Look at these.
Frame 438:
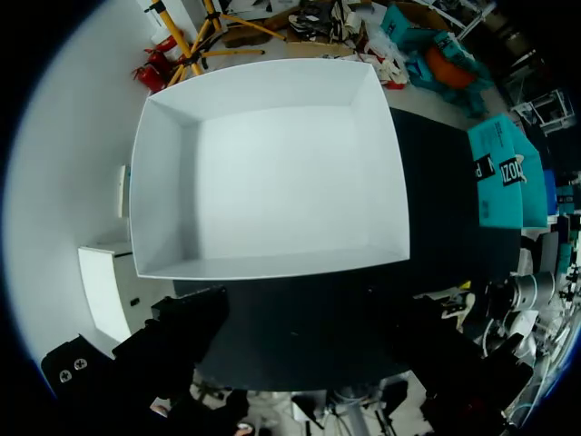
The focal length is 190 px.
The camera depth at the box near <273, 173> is 0.339 meters.
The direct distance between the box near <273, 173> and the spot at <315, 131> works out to 0.118 meters.
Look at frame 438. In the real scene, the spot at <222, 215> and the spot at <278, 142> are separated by 0.173 meters, point to point.
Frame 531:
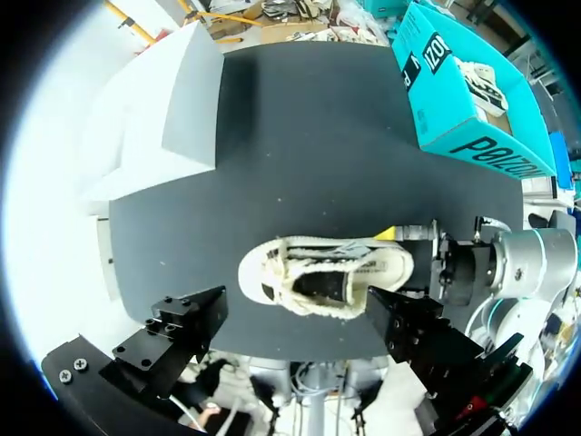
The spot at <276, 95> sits 0.289 meters from the camera.
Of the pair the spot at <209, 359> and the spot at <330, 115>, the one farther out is the spot at <209, 359>.
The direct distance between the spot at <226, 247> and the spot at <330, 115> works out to 0.289 meters.
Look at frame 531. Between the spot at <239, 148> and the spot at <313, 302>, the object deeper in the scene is the spot at <239, 148>.
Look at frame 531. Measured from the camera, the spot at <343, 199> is 0.293 meters away.
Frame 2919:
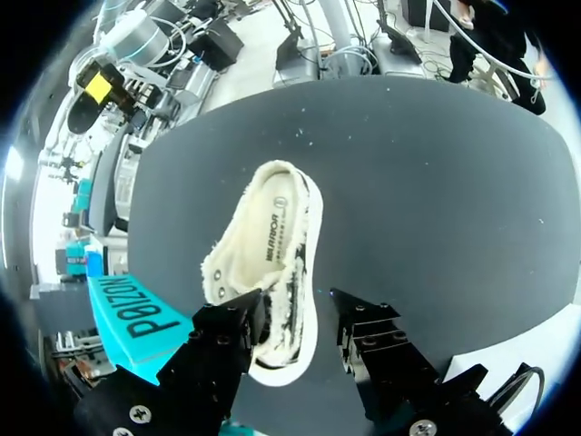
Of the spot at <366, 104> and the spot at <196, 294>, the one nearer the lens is the spot at <366, 104>.
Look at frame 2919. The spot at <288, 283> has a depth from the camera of 0.131 meters.
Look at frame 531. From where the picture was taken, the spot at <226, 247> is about 0.315 meters away.
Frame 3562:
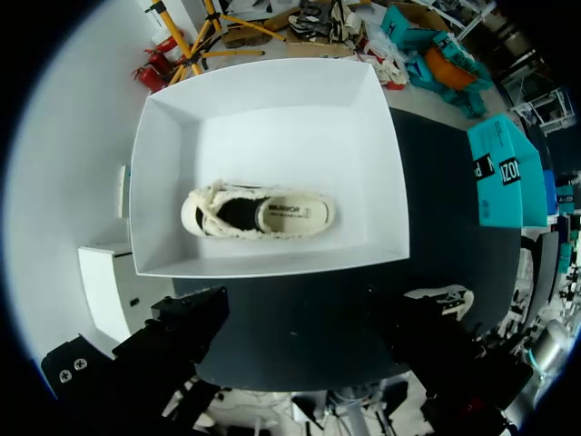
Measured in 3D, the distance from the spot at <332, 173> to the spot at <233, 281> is 0.276 meters.
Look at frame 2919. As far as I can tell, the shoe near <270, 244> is 0.196 meters from the camera.
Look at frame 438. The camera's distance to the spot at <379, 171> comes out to 0.270 meters.
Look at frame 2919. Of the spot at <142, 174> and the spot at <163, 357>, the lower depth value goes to the spot at <163, 357>.
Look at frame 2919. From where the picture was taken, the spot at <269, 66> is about 1.229 meters away.
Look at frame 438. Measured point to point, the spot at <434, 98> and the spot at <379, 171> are 1.686 meters apart.
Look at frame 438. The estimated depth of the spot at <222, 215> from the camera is 0.339 meters.
